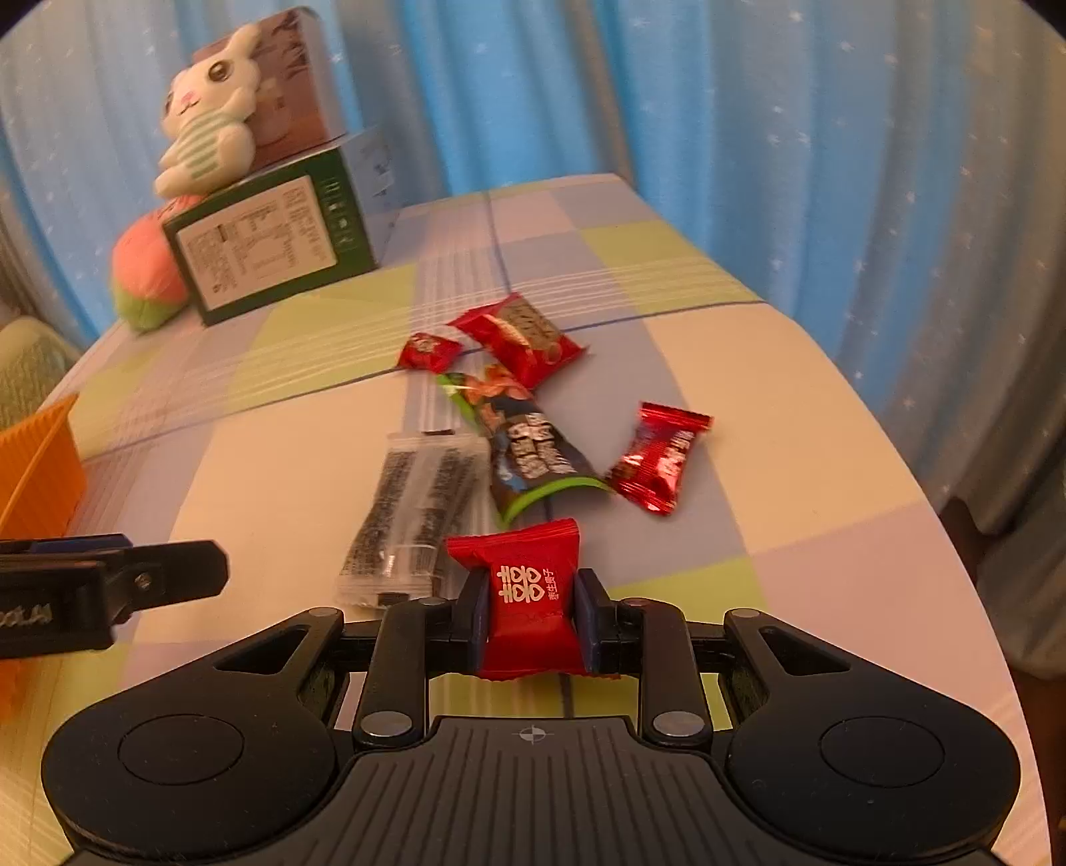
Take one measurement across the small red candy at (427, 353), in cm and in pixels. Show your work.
Physical span ≈ 3.4 cm
Opposite edges: (402, 348), (457, 359)
Apparent span = sqrt((457 - 402)^2 + (359 - 348)^2) = 56 px
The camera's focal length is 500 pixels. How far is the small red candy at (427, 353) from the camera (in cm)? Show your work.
Distance = focal length * physical span / apparent span = 500 * 3.4 / 56 = 30.4 cm
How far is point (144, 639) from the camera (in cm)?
18.7
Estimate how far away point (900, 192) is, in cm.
52.8
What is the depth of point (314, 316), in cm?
38.5
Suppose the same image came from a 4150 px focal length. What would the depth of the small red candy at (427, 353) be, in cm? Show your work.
Distance = focal length * physical span / apparent span = 4150 * 3.4 / 56 = 252.0 cm
